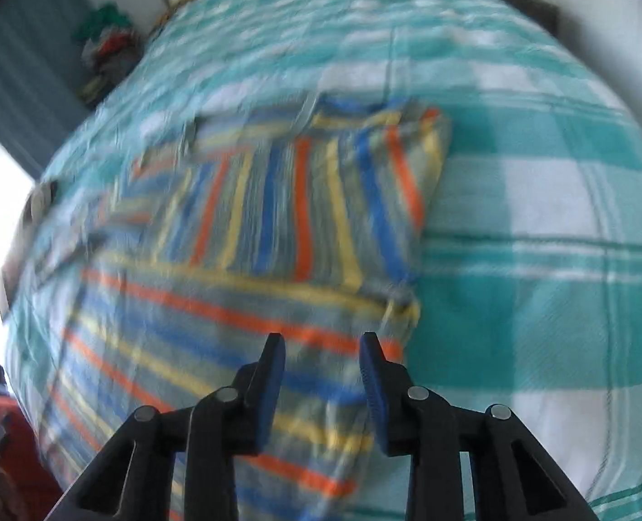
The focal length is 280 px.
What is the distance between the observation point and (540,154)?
152 millimetres

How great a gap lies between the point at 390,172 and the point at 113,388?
280 millimetres

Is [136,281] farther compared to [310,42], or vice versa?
[310,42]

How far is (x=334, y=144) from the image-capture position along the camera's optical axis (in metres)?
0.213

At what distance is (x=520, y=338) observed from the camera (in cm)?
11.7

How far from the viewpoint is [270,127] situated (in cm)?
24.8

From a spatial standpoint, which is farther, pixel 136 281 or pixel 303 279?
pixel 136 281

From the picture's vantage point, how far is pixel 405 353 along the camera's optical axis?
0.135 m

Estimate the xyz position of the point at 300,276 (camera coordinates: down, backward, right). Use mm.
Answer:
(10, -169, -13)

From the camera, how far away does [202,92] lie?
0.369 meters

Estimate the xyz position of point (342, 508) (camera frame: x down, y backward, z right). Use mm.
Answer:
(129, -103, 11)

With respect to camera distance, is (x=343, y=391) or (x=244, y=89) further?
(x=244, y=89)

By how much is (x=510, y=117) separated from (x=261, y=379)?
26.0 centimetres

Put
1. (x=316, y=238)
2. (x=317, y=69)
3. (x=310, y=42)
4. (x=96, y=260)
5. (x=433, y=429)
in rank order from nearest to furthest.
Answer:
1. (x=433, y=429)
2. (x=316, y=238)
3. (x=96, y=260)
4. (x=317, y=69)
5. (x=310, y=42)

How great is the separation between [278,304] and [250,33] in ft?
2.558

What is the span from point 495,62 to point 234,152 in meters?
0.314

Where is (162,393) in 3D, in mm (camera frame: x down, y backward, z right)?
(92, -156, -111)

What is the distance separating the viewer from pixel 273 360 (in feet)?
0.302

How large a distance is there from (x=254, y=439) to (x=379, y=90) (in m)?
0.286

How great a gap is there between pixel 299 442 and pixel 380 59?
38.1 centimetres

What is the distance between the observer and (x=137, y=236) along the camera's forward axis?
0.790ft

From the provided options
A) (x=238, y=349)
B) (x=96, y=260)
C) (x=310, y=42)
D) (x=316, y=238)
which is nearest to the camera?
(x=238, y=349)

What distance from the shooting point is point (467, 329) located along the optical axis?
131mm
